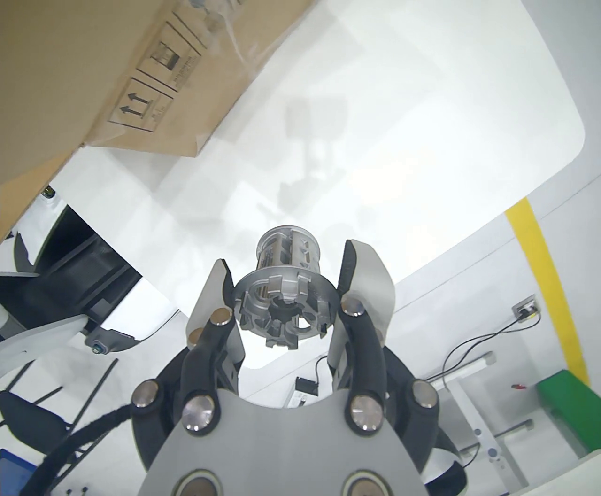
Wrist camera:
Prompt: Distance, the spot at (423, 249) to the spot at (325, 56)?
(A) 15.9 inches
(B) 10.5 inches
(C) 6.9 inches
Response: (B) 10.5 inches

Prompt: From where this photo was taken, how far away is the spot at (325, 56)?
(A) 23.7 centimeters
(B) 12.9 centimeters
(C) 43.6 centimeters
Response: (A) 23.7 centimeters

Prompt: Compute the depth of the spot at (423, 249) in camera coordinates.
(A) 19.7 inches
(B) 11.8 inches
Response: (B) 11.8 inches

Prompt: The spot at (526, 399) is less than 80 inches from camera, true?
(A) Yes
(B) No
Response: (A) Yes

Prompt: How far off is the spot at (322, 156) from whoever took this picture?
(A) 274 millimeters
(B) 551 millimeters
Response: (A) 274 millimeters

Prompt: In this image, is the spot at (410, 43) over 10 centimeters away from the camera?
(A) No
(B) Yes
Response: (B) Yes

